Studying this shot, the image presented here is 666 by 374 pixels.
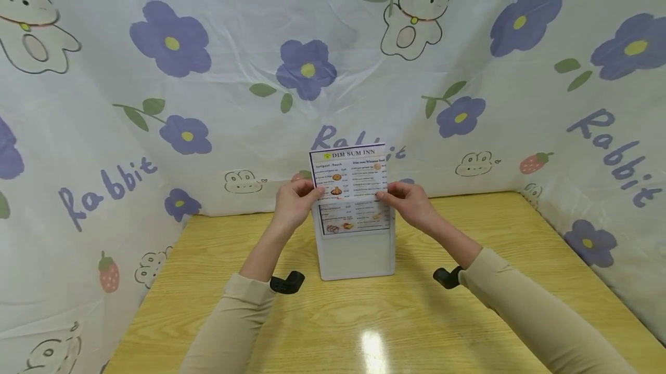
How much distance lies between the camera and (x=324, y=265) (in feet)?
1.810

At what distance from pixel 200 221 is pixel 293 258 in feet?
1.073

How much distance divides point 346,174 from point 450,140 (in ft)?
1.034

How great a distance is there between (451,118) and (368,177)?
272mm

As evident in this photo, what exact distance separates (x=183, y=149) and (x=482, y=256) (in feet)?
2.096

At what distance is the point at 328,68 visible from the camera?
0.489 m

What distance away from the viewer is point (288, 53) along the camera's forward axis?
1.523ft

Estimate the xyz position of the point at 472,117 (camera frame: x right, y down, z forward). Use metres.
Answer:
(0.299, -0.177, 0.582)

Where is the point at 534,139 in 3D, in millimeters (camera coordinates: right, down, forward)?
(479, -130, 633)

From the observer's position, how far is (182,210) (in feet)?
2.395

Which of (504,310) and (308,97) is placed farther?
(308,97)

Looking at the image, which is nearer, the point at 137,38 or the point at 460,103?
the point at 137,38

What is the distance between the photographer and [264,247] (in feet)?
1.247

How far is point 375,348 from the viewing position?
46.2 cm

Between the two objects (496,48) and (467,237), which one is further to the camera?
(496,48)

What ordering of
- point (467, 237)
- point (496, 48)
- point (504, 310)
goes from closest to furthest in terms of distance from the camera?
point (504, 310)
point (467, 237)
point (496, 48)

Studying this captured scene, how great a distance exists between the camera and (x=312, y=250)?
640mm

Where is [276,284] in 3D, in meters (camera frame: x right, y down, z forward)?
(-0.101, 0.167, 0.394)

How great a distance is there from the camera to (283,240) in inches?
15.89

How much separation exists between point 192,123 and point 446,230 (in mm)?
547

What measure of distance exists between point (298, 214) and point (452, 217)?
1.558 feet

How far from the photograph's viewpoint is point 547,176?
67.9cm

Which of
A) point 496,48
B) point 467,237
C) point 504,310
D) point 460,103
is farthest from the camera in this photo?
point 460,103
